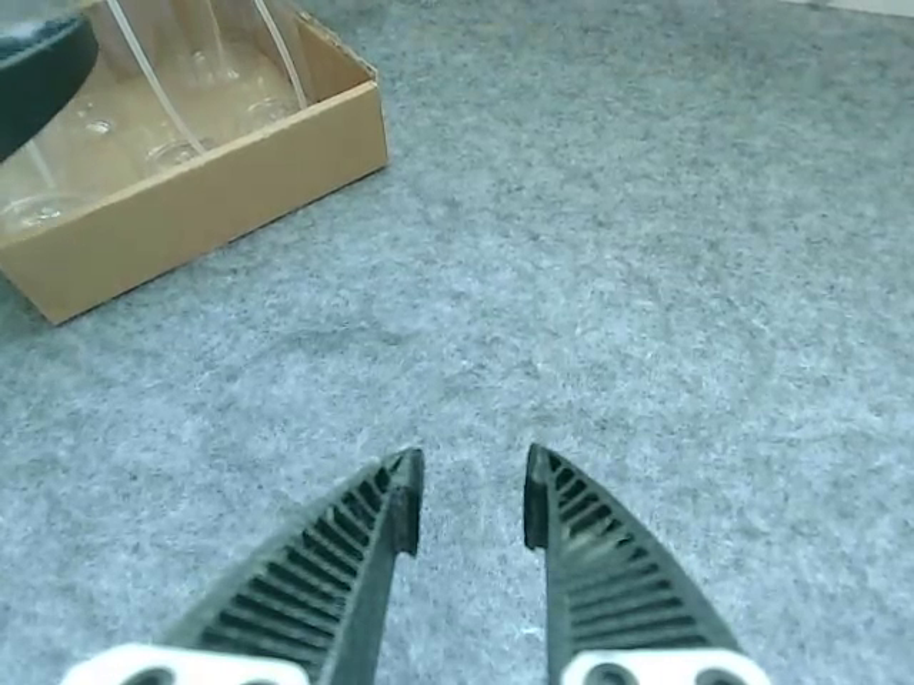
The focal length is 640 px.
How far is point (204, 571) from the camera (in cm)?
18.7
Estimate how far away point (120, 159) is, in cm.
29.5
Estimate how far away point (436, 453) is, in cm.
20.7
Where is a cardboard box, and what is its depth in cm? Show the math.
Pixel: (147, 229)
Edges: (49, 318), (362, 61)
Size in pixels = √((362 − 49)² + (318 − 61)²) = 405 px
Actual size ≈ 15.6 cm
Depth = focal length × actual size / size in pixels = 640 × 15.6 / 405 = 24.7 cm
